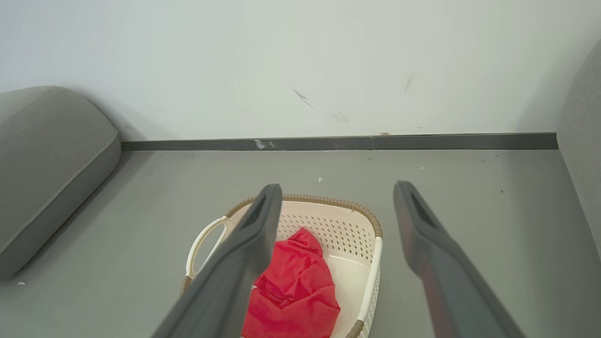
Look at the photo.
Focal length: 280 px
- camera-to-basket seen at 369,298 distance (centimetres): 32.2
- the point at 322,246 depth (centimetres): 54.1
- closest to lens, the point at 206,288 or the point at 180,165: point at 206,288
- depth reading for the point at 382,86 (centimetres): 58.6
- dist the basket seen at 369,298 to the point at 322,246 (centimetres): 22.2
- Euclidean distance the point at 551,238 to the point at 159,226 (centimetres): 86.5
